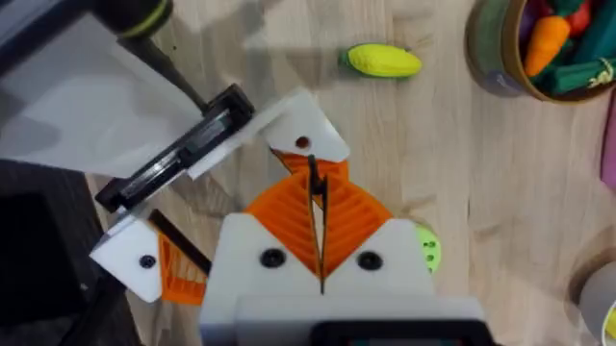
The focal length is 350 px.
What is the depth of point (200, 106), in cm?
20.8
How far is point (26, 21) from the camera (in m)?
0.085
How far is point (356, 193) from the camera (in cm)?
17.6
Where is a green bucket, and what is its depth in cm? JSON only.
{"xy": [481, 58], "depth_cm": 37.4}
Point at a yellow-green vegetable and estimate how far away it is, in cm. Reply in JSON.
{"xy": [384, 60], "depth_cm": 36.4}
